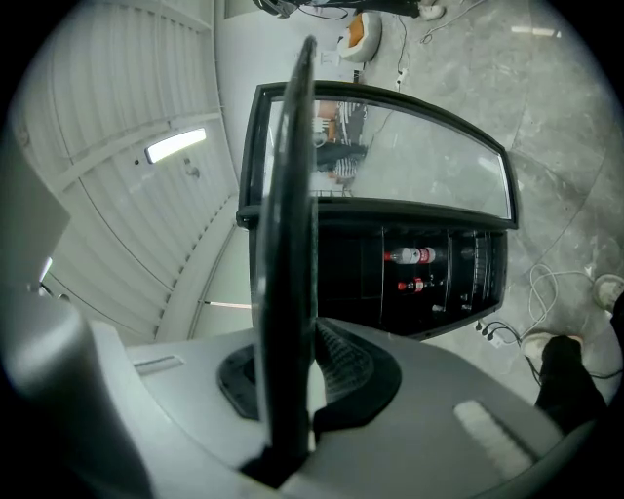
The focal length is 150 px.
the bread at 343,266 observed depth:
Not in frame
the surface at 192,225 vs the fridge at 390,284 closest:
The fridge at 390,284
